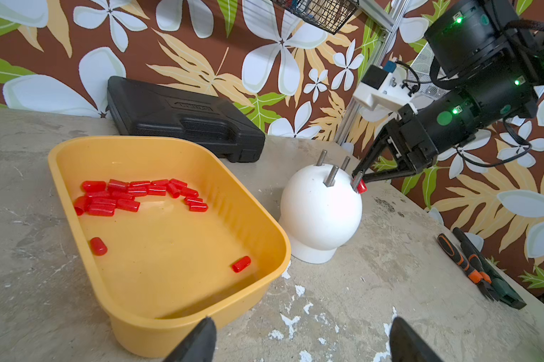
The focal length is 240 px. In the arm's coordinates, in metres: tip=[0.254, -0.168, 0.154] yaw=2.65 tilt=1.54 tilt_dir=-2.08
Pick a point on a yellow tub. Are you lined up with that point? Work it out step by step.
Yellow tub: at (163, 279)
Going straight down, the gripper lands: below the picture
Gap right in the picture: about -0.097 m
Gap up in the picture: about 0.113 m
Picture right, in the arm's axes = (cos(yaw), sin(yaw)) = (cos(2.65), sin(2.65)) = (-0.882, 0.472)
Picture up, in the arm's axes = (-sin(yaw), cos(yaw)) = (-0.472, -0.882)
Move = gap right * picture right + gap up * picture up = -0.097 * (-0.882, 0.472) + 0.113 * (-0.472, -0.882) = (0.032, -0.145) m
Target = tip + move = (0.254, -0.168) + (0.032, -0.145) = (0.286, -0.313) m
Length of the move = sqrt(0.032^2 + (-0.145)^2) = 0.148 m
Lined up (within 0.02 m)? 0.148 >= 0.02, so no
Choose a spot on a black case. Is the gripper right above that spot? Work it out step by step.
Black case: at (152, 109)
Going straight down, the gripper lands: below the picture
Gap right in the picture: about -0.228 m
Gap up in the picture: about 0.329 m
Picture right, in the arm's axes = (cos(yaw), sin(yaw)) = (cos(2.65), sin(2.65)) = (-0.882, 0.472)
Picture up, in the arm's axes = (-sin(yaw), cos(yaw)) = (-0.472, -0.882)
Move = gap right * picture right + gap up * picture up = -0.228 * (-0.882, 0.472) + 0.329 * (-0.472, -0.882) = (0.046, -0.398) m
Target = tip + move = (0.254, -0.168) + (0.046, -0.398) = (0.300, -0.566) m
Length of the move = sqrt(0.046^2 + (-0.398)^2) = 0.401 m
Lined up (within 0.02 m)? 0.401 >= 0.02, so no
